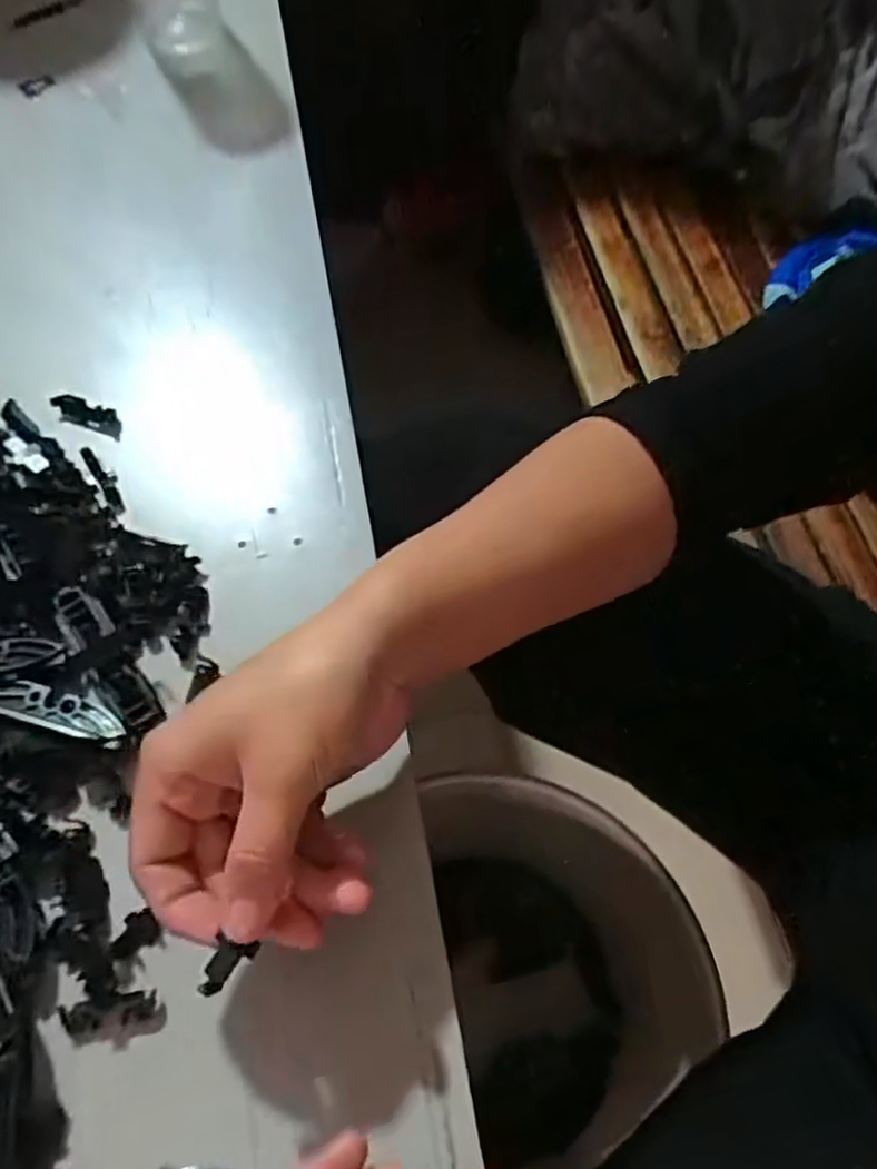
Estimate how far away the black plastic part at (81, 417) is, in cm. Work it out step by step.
Edge pixels: (50, 401), (122, 428)
Real span ≈ 4.0 cm
Span in pixels = √((122 - 50)² + (428 - 401)²) = 77 px
Focal length ≈ 780 px
Depth = focal length · real span / span in pixels = 780 · 4.0 / 77 = 40.5 cm
